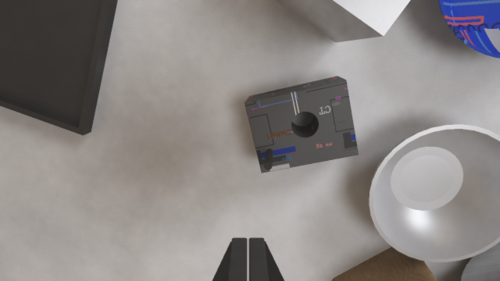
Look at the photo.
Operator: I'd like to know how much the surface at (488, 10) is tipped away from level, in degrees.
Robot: 0 degrees.
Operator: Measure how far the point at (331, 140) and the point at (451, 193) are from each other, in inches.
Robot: 5 in.
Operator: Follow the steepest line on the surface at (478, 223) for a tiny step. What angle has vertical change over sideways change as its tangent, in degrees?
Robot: 61 degrees.
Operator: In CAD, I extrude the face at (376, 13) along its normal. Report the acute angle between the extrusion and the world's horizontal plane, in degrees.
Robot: 90 degrees.
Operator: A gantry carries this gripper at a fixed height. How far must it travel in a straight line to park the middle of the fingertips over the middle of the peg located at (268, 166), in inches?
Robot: 1 in.
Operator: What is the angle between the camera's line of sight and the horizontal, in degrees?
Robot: 74 degrees.
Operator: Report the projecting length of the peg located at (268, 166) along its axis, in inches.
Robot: 1 in.
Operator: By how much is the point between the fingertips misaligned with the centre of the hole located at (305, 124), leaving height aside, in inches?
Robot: 2 in.
